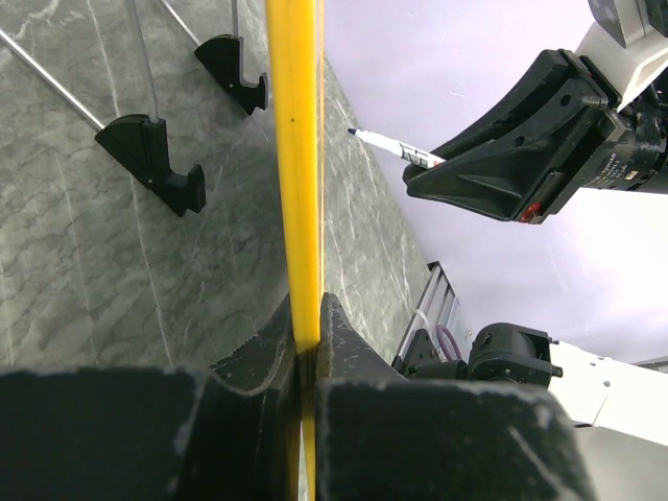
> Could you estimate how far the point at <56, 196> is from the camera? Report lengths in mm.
216 mm.
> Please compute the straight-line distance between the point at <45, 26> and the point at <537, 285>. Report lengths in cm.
68.7 cm.
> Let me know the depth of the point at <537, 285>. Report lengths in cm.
66.5 cm.
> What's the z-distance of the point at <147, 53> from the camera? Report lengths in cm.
30.3 cm.
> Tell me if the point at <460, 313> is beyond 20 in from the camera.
Yes.
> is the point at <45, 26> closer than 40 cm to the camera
Yes.
